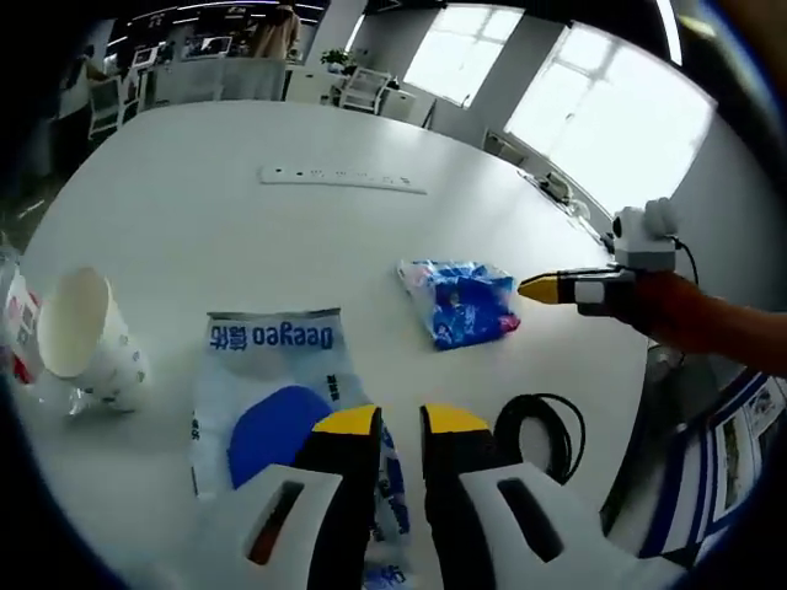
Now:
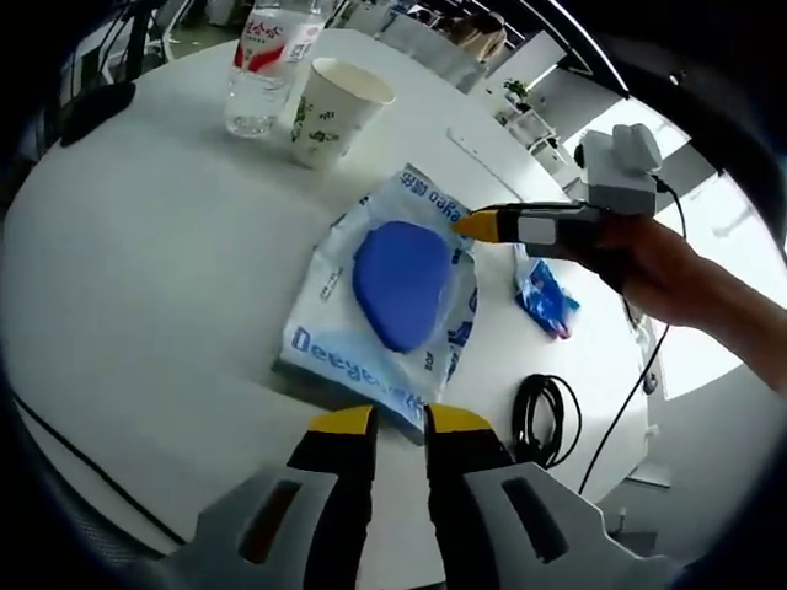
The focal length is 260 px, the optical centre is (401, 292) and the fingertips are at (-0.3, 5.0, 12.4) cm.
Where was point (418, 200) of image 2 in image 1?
[247, 355]
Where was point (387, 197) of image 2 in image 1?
[215, 387]
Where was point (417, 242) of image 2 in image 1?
[281, 412]
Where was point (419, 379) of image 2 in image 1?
[380, 553]
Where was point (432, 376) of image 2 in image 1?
[388, 543]
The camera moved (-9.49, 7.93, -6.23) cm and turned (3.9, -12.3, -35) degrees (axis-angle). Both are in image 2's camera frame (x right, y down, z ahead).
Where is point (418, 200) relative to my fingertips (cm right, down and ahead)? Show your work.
Match in image 1: (247, 355)
Lens distortion: too large to triangulate
Estimated depth ≈ 22.7 cm
Right of the camera ≈ 1.6 cm
Down from the camera ≈ -8.4 cm
Offset = (right, down, depth) - fingertips = (1.6, -8.4, 22.7) - (-0.3, 5.0, 12.4) = (1.9, -13.4, 10.3) cm
Between the fingers? no
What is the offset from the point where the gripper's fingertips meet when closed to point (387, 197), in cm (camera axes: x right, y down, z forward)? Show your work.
Match in image 1: (215, 387)
Lens distortion: too large to triangulate
Estimated depth ≈ 20.7 cm
Right of the camera ≈ -1.1 cm
Down from the camera ≈ -8.0 cm
Offset = (right, down, depth) - fingertips = (-1.1, -8.0, 20.7) - (-0.3, 5.0, 12.4) = (-0.8, -13.0, 8.3) cm
Between the fingers? no
